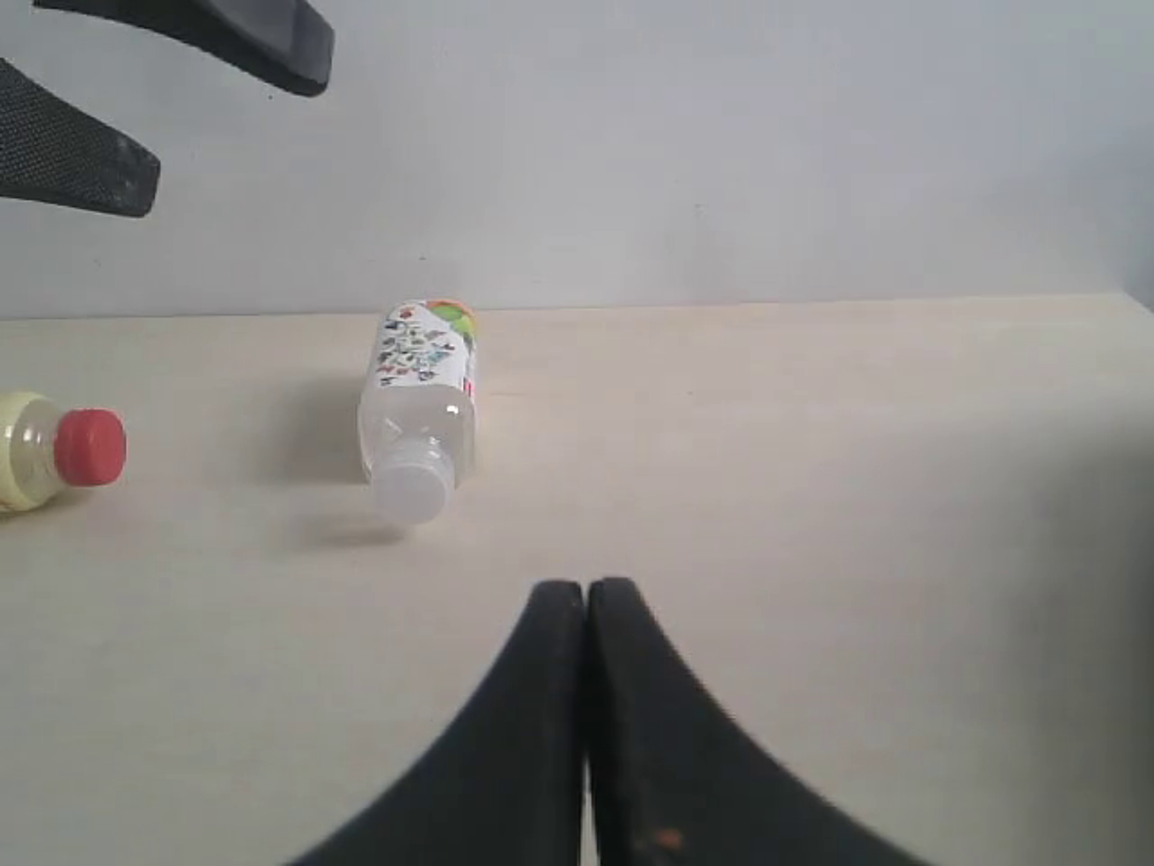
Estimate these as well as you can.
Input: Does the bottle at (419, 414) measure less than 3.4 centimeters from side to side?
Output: No
